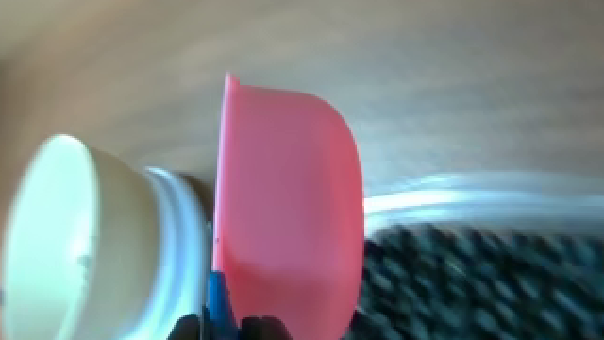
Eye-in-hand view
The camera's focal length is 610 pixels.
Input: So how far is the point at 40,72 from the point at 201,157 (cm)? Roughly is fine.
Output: around 49 cm
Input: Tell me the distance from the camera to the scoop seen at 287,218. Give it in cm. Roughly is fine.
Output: around 13 cm
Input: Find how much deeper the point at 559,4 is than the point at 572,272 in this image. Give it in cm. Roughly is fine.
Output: around 6 cm
